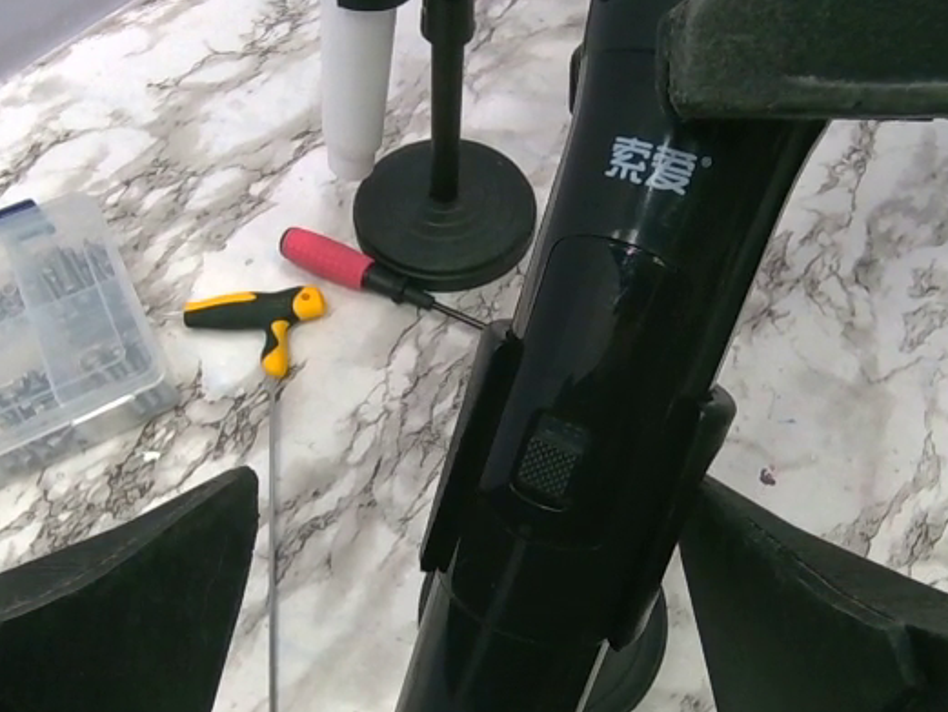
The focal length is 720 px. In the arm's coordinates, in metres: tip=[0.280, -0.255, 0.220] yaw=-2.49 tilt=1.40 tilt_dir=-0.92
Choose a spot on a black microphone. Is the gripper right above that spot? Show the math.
Black microphone: at (583, 408)
Spot straight below the gripper: (464, 489)
Offset right in the picture ~ 0.019 m
Offset up in the picture ~ -0.005 m, ignoring height (the point only appears above the landing spot because of the viewpoint)
Picture right, in the arm's axes = (cos(yaw), sin(yaw)) = (cos(-2.49), sin(-2.49)) = (-0.795, -0.606)
Picture up, in the arm's axes = (-sin(yaw), cos(yaw)) = (0.606, -0.795)
Move = offset right * picture right + offset up * picture up = 0.019 * (-0.795, -0.606) + (-0.005) * (0.606, -0.795) = (-0.018, -0.008) m
Goal = tip + move = (0.280, -0.255) + (-0.018, -0.008) = (0.262, -0.263) m
Distance to move = sqrt((-0.018)**2 + (-0.008)**2) = 0.01970 m
Lined up (within 0.02 m)? 0.01970 < 0.02, so yes
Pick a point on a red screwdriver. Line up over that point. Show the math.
Red screwdriver: at (337, 263)
Spot straight below the gripper: (464, 489)
Offset right in the picture ~ -0.085 m
Offset up in the picture ~ 0.213 m
Picture right, in the arm's axes = (cos(yaw), sin(yaw)) = (cos(-2.49), sin(-2.49)) = (-0.795, -0.606)
Picture up, in the arm's axes = (-sin(yaw), cos(yaw)) = (0.606, -0.795)
Move = offset right * picture right + offset up * picture up = -0.085 * (-0.795, -0.606) + 0.213 * (0.606, -0.795) = (0.197, -0.118) m
Goal = tip + move = (0.280, -0.255) + (0.197, -0.118) = (0.477, -0.373) m
Distance to move = sqrt(0.197**2 + (-0.118)**2) = 0.230 m
Lined up before the move (within 0.02 m)? 0.230 >= 0.02, so no
